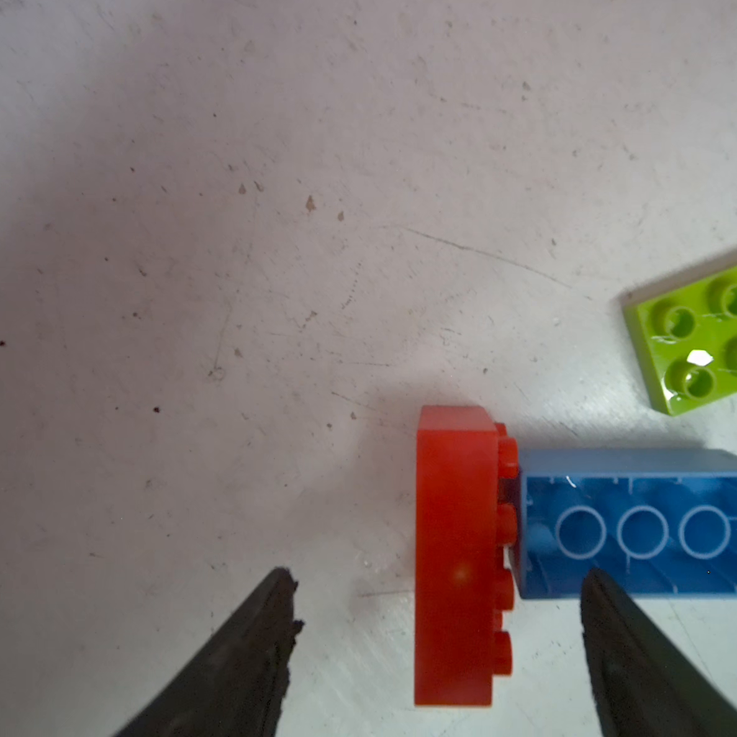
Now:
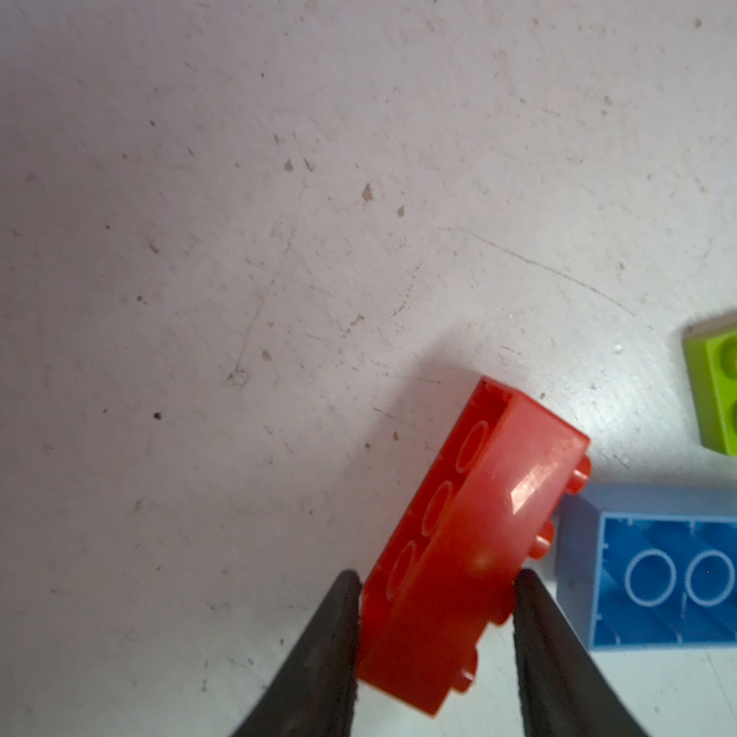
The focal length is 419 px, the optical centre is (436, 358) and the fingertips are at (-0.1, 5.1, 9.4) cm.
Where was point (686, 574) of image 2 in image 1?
[617, 528]
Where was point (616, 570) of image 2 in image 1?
[551, 526]
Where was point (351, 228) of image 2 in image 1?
[299, 236]
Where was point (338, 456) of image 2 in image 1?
[304, 435]
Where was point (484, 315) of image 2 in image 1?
[424, 301]
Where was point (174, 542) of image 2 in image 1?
[178, 513]
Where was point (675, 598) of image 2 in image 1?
[609, 552]
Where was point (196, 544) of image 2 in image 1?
[196, 514]
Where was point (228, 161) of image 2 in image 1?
[193, 192]
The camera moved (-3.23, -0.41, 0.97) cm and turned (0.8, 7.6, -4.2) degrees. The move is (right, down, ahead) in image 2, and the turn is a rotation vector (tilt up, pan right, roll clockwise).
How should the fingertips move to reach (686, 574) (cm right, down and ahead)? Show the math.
In image 1: (617, 528)
Lens distortion: small
Corrected for the turn = (617, 528) rotated by (-0.8, -7.6, 4.2) degrees = (543, 537)
Parallax in x = 543 − 686 = -143 px
Pixels from centre = 543 − 436 = 107 px
Depth = (focal length × move right − pixels from centre × move ahead) / parallax = (419 × (-3.23) − 107 × 0.97) / (-143) = (-1353.37 − 103.79) / (-143) = -1457.16 / (-143) = 10.2 cm
Right of the camera ≈ 6.1 cm
Down from the camera ≈ 4.9 cm
Offset = (right, down, depth) − fingertips = (6.1, 4.9, 10.2) − (-0.1, 5.1, 9.4) = (6.2, -0.2, 0.8) cm
If I closed now, would that point be between the fingertips? no
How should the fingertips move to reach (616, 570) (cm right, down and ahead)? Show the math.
In image 1: (551, 526)
Lens distortion: small
Corrected for the turn = (551, 526) rotated by (-0.8, -7.6, 4.2) degrees = (481, 534)
Parallax in x = 481 − 616 = -135 px
Pixels from centre = 481 − 436 = 45 px
Depth = (focal length × move right − pixels from centre × move ahead) / parallax = (419 × (-3.23) − 45 × 0.97) / (-135) = (-1353.37 − 43.65) / (-135) = -1397.02 / (-135) = 10.3 cm
Right of the camera ≈ 4.5 cm
Down from the camera ≈ 4.9 cm
Offset = (right, down, depth) − fingertips = (4.5, 4.9, 10.3) − (-0.1, 5.1, 9.4) = (4.6, -0.2, 0.9) cm
If I closed now, would that point be between the fingertips? maybe
